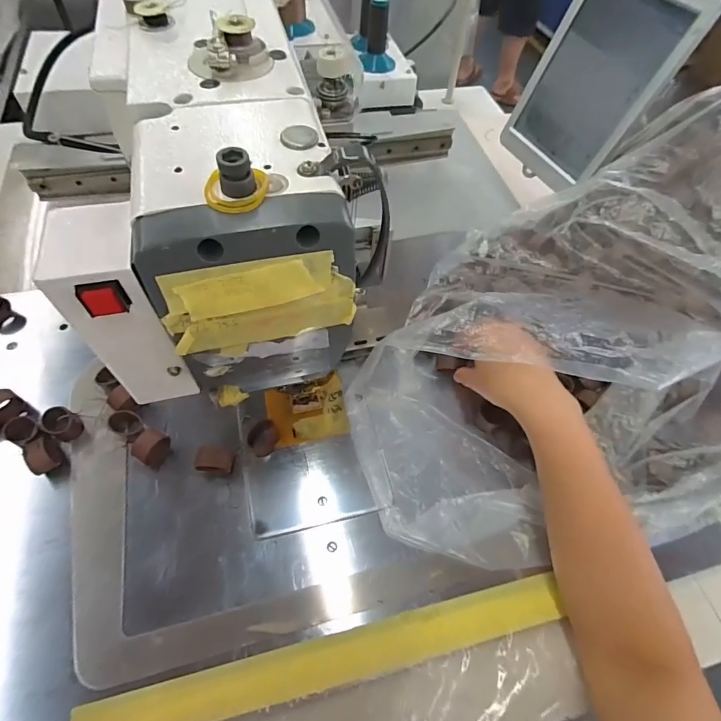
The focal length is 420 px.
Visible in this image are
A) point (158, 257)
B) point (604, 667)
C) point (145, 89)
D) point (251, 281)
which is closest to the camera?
point (158, 257)

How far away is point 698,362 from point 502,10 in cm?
246.1

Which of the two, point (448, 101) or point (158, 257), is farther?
point (448, 101)

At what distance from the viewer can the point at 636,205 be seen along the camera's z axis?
414 millimetres

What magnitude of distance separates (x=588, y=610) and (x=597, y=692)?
52 mm

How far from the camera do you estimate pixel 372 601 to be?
347 mm

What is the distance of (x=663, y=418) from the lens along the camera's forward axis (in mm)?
381

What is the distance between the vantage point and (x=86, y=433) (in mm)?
405

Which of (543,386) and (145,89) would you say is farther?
(543,386)

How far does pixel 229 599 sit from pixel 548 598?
0.264m

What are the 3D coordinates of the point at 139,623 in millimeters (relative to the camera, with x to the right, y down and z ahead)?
(-170, 203, 325)

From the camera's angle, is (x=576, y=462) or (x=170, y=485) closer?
(x=576, y=462)

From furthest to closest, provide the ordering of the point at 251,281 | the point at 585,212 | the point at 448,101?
the point at 448,101 > the point at 585,212 > the point at 251,281

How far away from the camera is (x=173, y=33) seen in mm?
311

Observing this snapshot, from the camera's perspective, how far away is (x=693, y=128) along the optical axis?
0.445 m

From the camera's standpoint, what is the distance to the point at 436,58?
0.901 metres

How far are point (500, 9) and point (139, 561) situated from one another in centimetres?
269.0

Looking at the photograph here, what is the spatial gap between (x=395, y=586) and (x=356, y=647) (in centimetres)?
5.3

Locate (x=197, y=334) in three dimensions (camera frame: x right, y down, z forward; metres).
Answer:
(-0.092, -0.015, 0.239)

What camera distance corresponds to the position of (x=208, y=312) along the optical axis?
0.230 m

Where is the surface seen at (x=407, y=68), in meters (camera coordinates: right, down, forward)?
(0.081, -0.508, 0.735)

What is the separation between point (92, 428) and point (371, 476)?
0.902 feet

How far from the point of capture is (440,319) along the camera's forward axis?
0.366 metres
